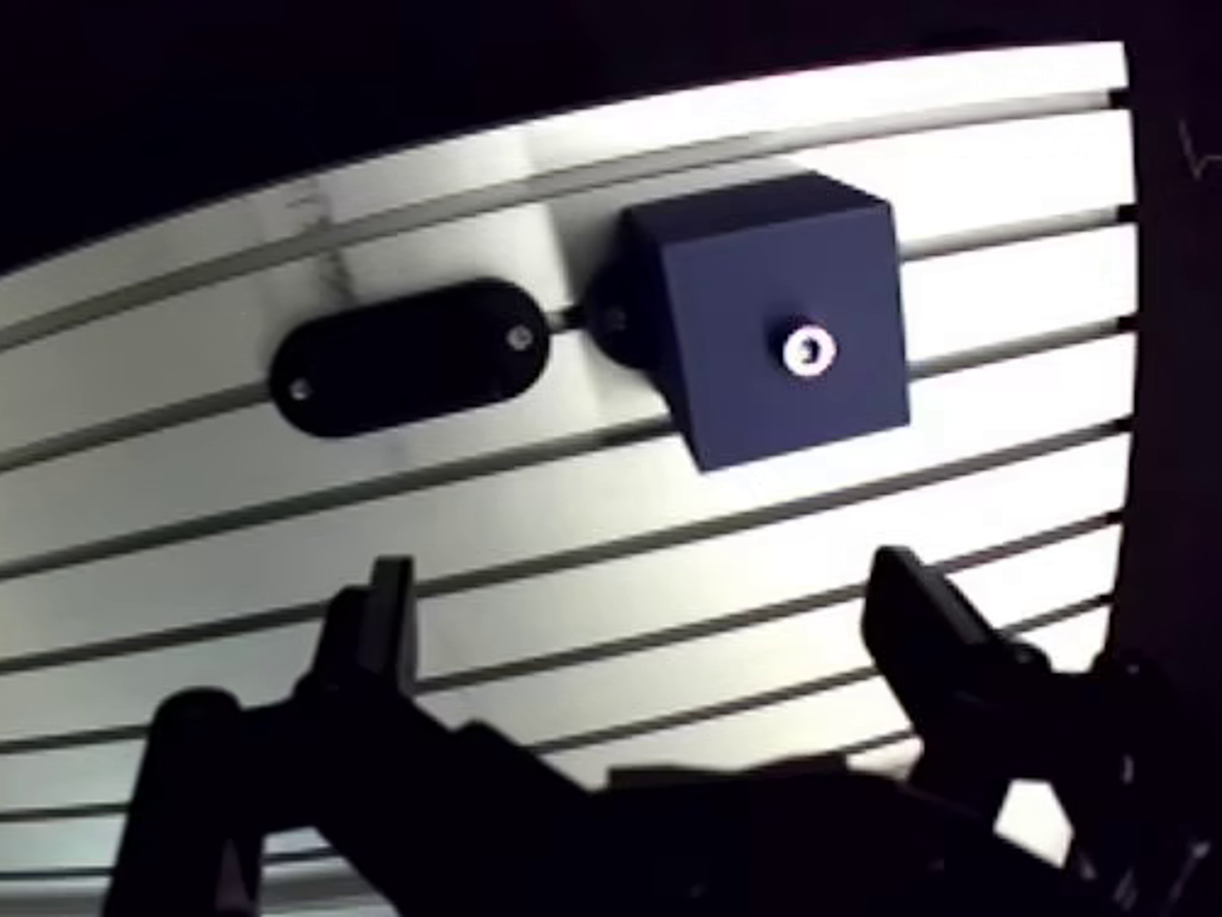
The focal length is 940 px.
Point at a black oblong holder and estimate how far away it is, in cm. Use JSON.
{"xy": [403, 362], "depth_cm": 33.4}
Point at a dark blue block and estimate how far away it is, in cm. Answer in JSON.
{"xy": [762, 259], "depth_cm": 26.0}
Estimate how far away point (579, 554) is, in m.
0.387
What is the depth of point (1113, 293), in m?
0.331
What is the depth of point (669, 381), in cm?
30.1
